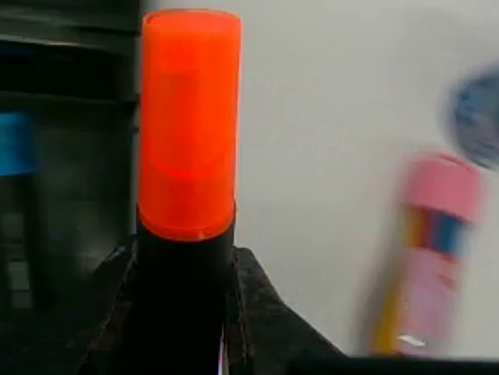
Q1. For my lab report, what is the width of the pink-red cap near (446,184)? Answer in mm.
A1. 44mm

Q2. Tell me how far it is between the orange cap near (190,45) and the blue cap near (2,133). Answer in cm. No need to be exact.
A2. 27cm

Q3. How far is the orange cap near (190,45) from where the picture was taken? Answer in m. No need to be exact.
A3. 0.10m

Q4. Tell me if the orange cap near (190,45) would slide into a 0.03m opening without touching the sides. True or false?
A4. true

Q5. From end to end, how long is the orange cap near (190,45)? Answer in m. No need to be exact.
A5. 0.04m

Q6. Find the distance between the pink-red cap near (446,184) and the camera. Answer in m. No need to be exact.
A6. 0.39m

